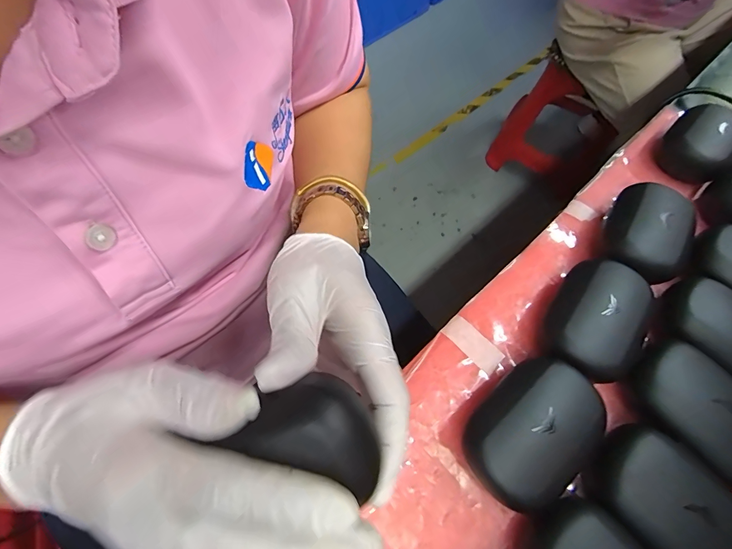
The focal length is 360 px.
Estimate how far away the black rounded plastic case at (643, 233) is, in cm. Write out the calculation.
Edge pixels: (650, 182), (650, 284)
Real size: about 7.7 cm
Size in pixels = 284 - 182 = 102 px
Depth = focal length * real size / size in pixels = 360 * 7.7 / 102 = 27.2 cm
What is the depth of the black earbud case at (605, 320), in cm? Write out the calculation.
Edge pixels: (627, 266), (575, 367)
Real size: about 7.7 cm
Size in pixels = sqrt((627 - 575)^2 + (367 - 266)^2) = 114 px
Depth = focal length * real size / size in pixels = 360 * 7.7 / 114 = 24.3 cm
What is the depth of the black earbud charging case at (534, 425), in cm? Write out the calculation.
Edge pixels: (587, 378), (488, 489)
Real size: about 8.7 cm
Size in pixels = sqrt((587 - 488)^2 + (489 - 378)^2) = 149 px
Depth = focal length * real size / size in pixels = 360 * 8.7 / 149 = 21.0 cm
